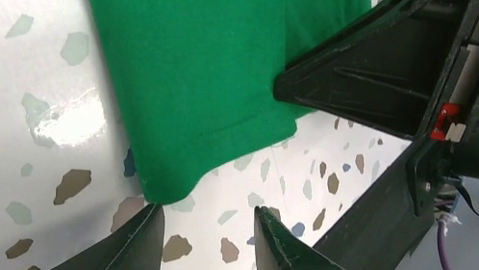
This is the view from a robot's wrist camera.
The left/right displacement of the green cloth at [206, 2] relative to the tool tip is 0.2 centimetres to the left.
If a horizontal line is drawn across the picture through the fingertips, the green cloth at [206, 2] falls above it.
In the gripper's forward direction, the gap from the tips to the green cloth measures 9.0 centimetres.
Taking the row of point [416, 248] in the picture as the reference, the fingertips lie above it.
